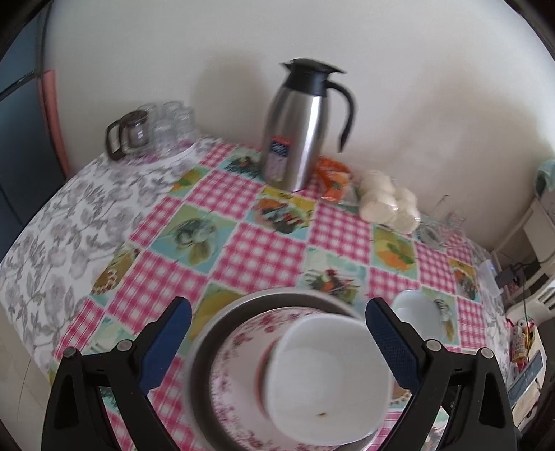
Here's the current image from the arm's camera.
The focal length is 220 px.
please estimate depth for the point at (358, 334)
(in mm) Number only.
165
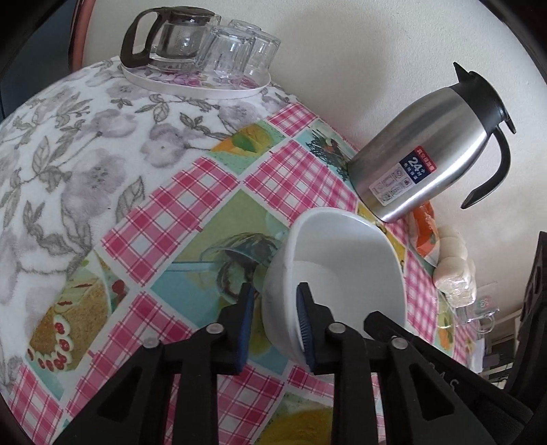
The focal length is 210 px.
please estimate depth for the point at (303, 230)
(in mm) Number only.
127
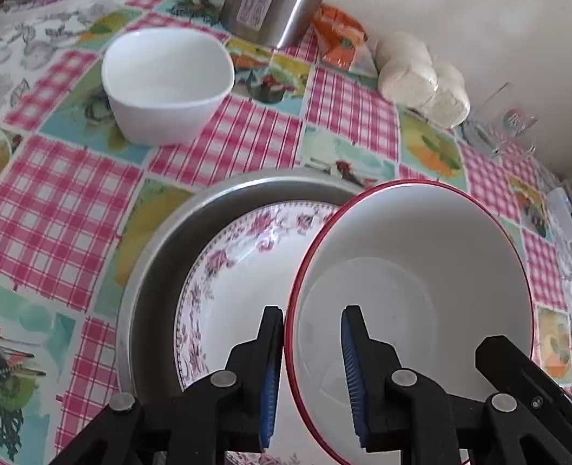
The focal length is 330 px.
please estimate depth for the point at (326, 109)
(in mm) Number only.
363
